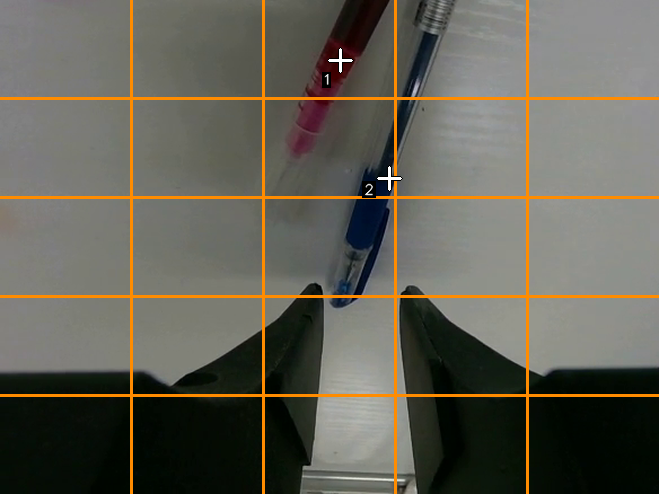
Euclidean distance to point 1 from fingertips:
74 millimeters
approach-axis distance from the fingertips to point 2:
23 millimeters
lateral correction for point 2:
Right: 10 millimeters
